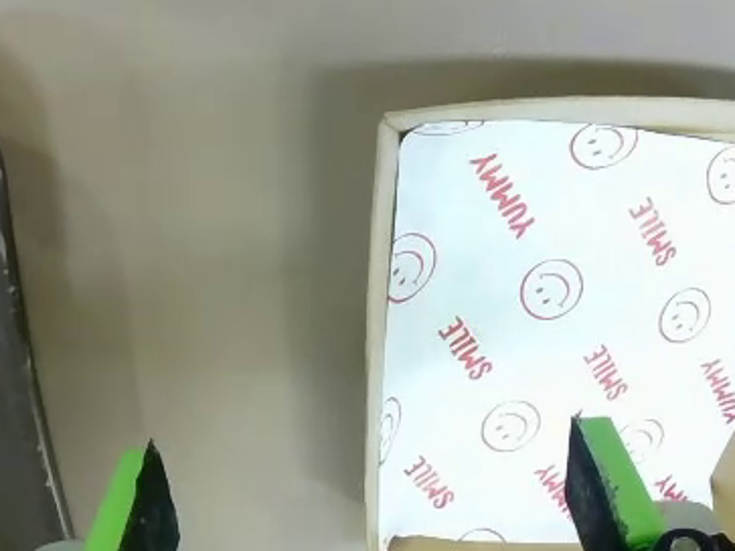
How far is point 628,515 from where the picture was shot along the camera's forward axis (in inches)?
4.19

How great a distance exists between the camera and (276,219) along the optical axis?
0.180 meters

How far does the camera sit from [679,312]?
203mm

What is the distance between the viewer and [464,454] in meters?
0.211

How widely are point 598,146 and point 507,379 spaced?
0.227 feet

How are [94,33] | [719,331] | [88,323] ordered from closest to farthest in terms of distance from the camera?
[94,33] < [88,323] < [719,331]

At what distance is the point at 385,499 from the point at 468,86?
0.396ft

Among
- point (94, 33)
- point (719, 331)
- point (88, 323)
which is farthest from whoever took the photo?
point (719, 331)

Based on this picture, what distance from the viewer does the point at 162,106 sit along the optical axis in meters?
0.167

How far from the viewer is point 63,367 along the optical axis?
0.189 meters

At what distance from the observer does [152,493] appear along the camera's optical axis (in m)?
0.124

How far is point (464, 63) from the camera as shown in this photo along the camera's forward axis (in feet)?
0.560

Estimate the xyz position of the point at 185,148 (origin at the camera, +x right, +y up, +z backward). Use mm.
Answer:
(-44, 30, -171)

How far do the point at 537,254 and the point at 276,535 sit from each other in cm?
11.6

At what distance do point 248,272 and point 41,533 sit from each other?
11.2 centimetres

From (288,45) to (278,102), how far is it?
0.045 ft

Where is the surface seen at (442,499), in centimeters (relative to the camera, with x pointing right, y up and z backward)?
(2.3, -6.8, -21.6)

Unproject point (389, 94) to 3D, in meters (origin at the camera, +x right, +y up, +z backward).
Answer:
(0.005, 0.043, -0.172)

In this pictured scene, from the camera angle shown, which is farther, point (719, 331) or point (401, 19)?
point (719, 331)

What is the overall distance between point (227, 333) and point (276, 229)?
0.103 feet

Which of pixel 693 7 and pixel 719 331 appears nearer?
pixel 693 7

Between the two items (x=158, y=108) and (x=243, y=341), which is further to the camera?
(x=243, y=341)

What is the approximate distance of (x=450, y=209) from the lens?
7.17 inches
